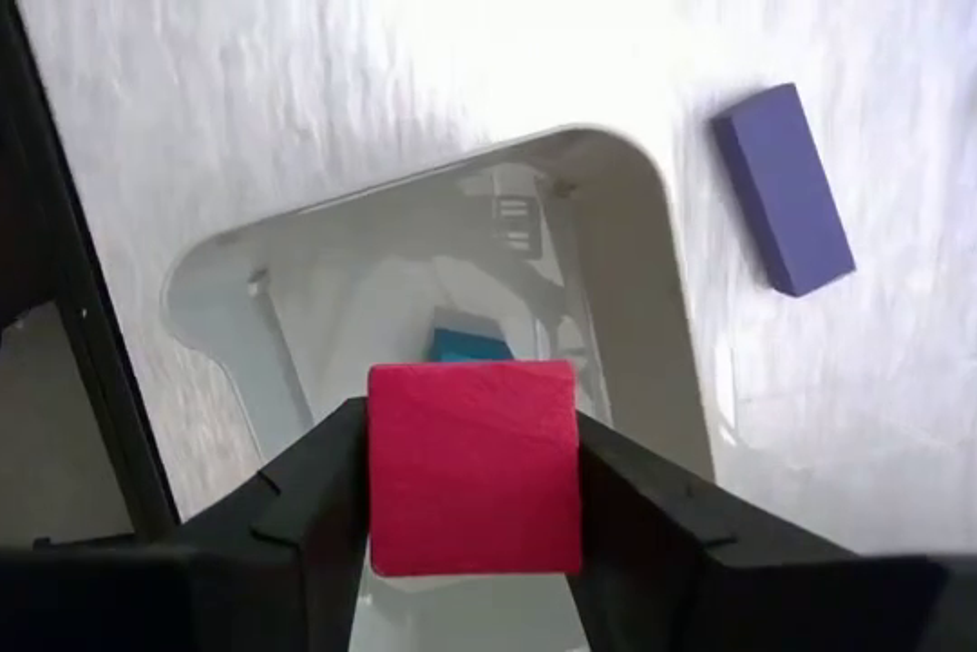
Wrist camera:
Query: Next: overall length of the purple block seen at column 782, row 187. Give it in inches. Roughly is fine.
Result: Roughly 3 inches
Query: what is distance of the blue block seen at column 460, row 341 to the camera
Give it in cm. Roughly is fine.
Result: Roughly 24 centimetres
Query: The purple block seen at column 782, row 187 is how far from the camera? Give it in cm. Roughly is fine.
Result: Roughly 21 centimetres
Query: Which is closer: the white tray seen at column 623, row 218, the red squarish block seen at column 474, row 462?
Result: The red squarish block
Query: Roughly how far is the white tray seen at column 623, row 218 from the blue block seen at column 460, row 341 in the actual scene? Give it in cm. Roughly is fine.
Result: Roughly 8 centimetres
